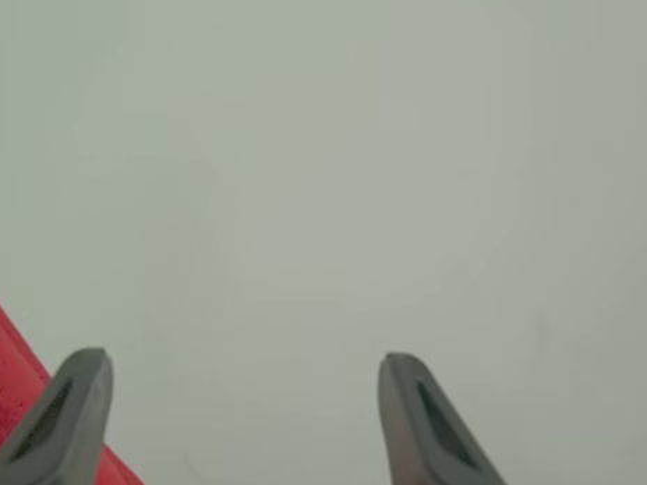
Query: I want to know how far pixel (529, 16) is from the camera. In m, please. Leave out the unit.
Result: 0.512
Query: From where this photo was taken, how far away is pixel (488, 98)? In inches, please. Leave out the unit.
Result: 20.7
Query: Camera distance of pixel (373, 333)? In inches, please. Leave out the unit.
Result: 22.3
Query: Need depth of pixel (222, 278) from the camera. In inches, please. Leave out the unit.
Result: 23.3
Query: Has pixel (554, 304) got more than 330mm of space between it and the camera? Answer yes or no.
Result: Yes.
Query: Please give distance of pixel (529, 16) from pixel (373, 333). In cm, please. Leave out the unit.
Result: 26.0
